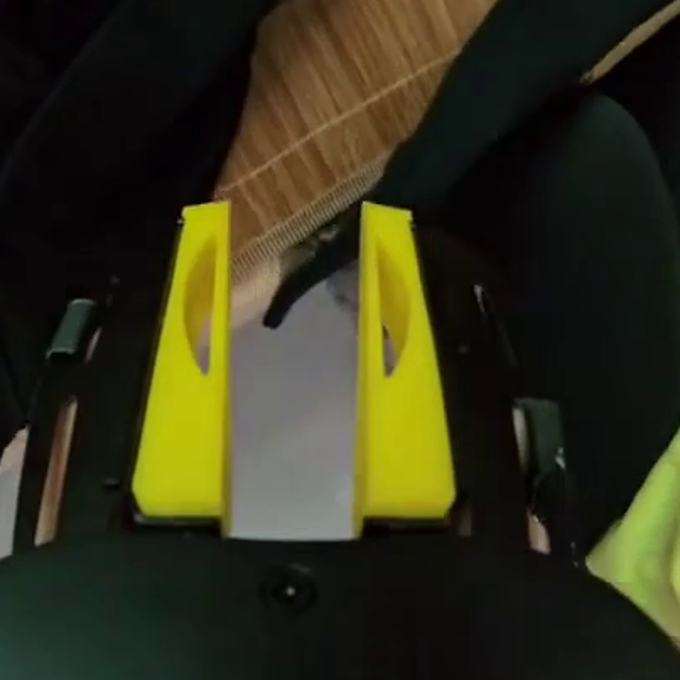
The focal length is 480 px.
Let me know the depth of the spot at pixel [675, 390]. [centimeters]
42.2 cm
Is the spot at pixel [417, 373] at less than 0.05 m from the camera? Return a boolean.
false
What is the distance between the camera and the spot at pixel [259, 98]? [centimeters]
23.2 cm
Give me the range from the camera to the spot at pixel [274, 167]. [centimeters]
25.3 cm
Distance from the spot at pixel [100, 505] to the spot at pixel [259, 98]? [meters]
0.229 m
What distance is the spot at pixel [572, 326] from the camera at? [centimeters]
38.2 cm
